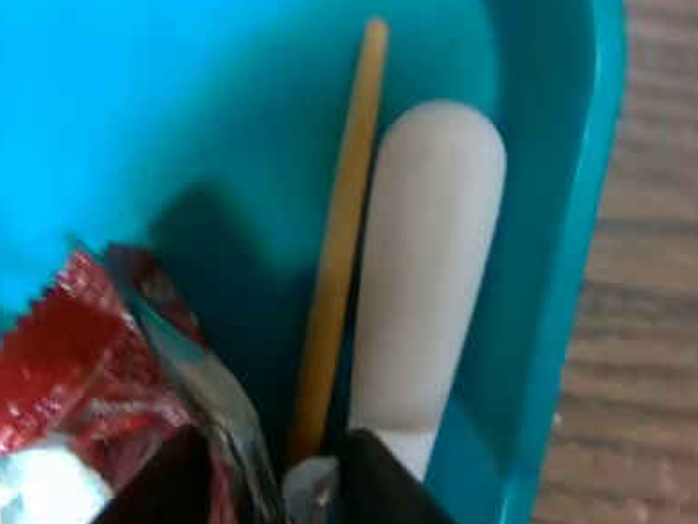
Question: Which way does the teal plastic serving tray at x=2, y=87 travel if it's shoved outward, away from the photo's middle, right or left?
Answer: left

Question: To slide the teal plastic serving tray at x=2, y=87 to the horizontal centre of the photo, which way should it move, right or left?
Answer: right

